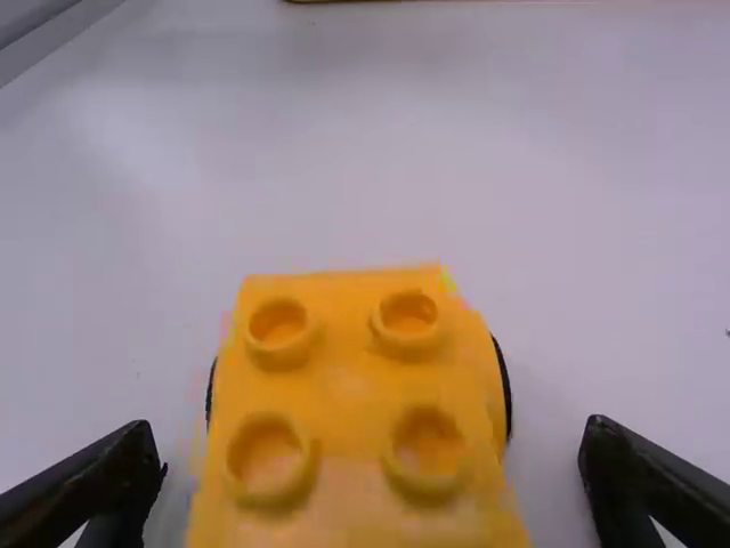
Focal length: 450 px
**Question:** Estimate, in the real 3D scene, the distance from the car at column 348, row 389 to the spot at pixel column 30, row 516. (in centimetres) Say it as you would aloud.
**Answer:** Five centimetres.

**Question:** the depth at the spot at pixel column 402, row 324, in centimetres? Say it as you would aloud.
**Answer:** Eight centimetres.

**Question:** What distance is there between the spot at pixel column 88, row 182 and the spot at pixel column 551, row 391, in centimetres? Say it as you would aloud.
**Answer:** Twenty centimetres.

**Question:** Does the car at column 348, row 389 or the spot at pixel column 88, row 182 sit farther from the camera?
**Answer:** The spot at pixel column 88, row 182.

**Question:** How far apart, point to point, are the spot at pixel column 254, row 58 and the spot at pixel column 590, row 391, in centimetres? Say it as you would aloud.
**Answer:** Twenty-seven centimetres.

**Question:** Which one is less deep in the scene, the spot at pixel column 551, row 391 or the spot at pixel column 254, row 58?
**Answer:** The spot at pixel column 551, row 391.

